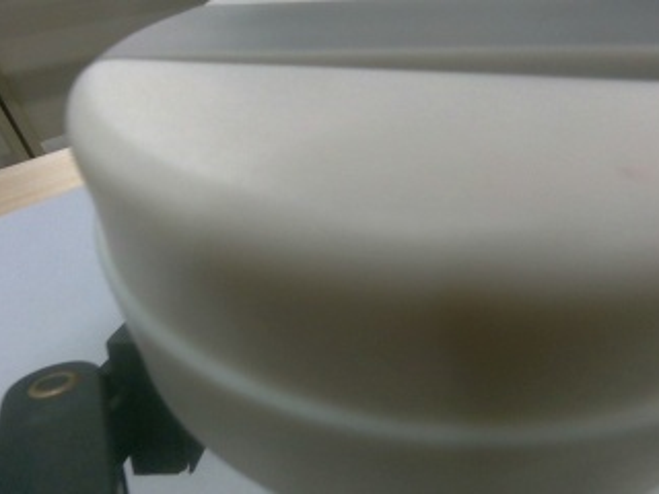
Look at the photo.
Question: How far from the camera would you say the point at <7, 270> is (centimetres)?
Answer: 21.3 centimeters from the camera.

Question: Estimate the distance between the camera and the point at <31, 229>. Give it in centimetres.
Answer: I'd say 23.5 centimeters.

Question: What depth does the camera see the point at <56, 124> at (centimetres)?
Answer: The camera is 125.8 centimeters from the point at <56, 124>.

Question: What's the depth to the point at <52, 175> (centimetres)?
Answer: It's 31.7 centimeters away.

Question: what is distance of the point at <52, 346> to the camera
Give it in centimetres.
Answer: I'd estimate 17.8 centimeters.

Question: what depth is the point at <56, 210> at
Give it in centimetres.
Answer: 24.6 centimeters, roughly.

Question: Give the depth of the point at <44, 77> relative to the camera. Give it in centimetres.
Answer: Estimated at 119.9 centimeters.

